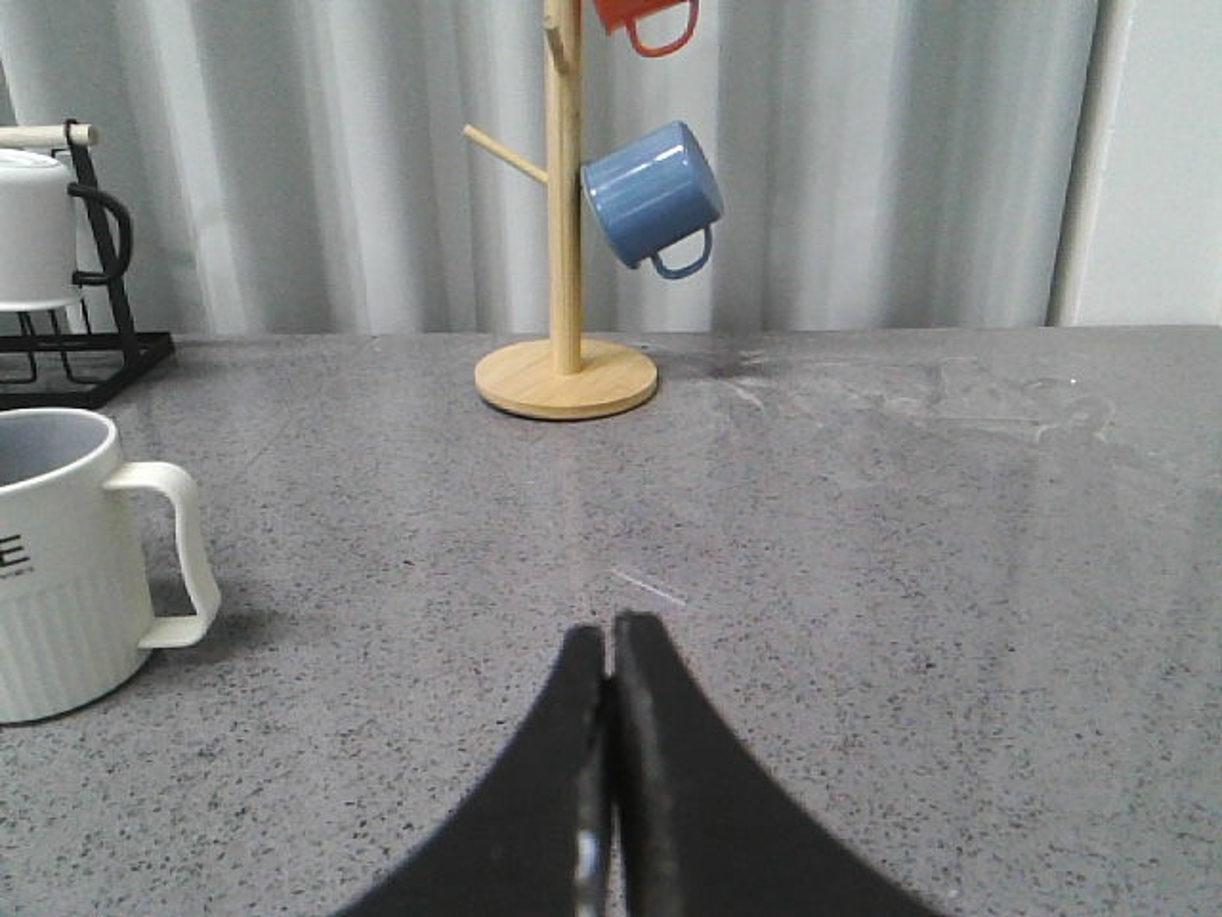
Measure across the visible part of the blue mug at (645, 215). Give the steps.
True span ≈ 7.4 cm
Opposite edges: (605, 236), (714, 181)
Apparent span = √((714 - 605)² + (236 - 181)²) = 122 px
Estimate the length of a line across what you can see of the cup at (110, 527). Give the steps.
True span ≈ 10.3 cm
Opposite edges: (110, 421), (110, 692)
Apparent span = 692 - 421 = 271 px
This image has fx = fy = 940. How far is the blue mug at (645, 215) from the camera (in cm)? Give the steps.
Distance = focal length × true span / apparent span = 940 × 7.4 / 122 = 57.0 cm
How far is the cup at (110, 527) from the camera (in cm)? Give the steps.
Distance = focal length × true span / apparent span = 940 × 10.3 / 271 = 35.7 cm
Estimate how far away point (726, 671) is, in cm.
36.6
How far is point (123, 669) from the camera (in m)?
0.36
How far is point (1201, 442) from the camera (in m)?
0.55
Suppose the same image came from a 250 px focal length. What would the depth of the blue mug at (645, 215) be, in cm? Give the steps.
Distance = focal length × true span / apparent span = 250 × 7.4 / 122 = 15.2 cm
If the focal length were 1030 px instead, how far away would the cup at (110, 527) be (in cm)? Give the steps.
Distance = focal length × true span / apparent span = 1030 × 10.3 / 271 = 39.1 cm
